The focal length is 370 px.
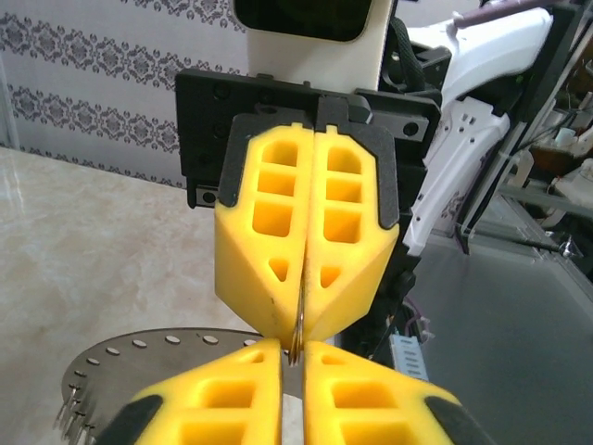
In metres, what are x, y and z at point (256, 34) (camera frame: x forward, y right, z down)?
(0.128, -0.012, -0.067)

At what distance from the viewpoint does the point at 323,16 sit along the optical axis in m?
0.12

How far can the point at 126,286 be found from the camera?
0.51m

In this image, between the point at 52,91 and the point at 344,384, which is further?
the point at 52,91

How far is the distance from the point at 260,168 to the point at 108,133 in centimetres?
78.7

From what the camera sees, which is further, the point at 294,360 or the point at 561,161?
the point at 561,161

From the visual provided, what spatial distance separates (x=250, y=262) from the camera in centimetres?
9.0

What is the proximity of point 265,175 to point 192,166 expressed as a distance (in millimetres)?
57

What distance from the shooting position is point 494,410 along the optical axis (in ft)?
1.54

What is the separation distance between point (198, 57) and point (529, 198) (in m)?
1.06

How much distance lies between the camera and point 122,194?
0.69 meters

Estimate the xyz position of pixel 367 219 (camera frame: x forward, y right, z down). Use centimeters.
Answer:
(10.0, 2.1, -0.2)

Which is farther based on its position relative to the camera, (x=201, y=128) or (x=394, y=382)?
(x=201, y=128)

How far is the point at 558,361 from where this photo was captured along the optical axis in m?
0.57

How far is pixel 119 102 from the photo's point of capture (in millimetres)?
735

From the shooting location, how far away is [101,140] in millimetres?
782

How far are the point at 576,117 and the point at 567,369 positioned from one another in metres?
0.49

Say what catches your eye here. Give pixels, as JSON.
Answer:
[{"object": "keyring", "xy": [296, 345]}]
